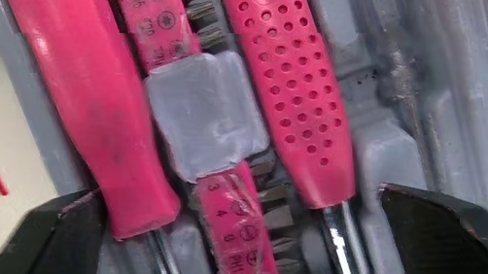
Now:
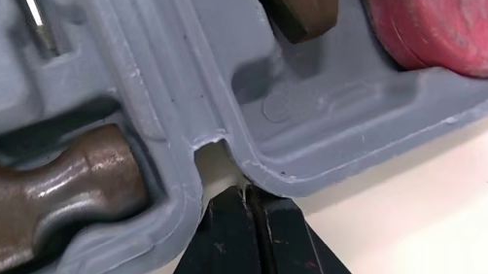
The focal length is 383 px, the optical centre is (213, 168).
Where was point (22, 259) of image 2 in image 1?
out of view
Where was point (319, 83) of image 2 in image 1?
out of view
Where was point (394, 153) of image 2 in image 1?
out of view
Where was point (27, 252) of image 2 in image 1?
out of view
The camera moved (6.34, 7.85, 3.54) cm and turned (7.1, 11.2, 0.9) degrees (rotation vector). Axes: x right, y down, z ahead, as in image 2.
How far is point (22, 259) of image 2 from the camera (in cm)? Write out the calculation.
Match in image 1: out of view, so can't triangulate
Depth ≈ 8.0 cm
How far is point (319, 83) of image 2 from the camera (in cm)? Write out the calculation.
Match in image 1: out of view, so can't triangulate
Depth ≈ 10.7 cm
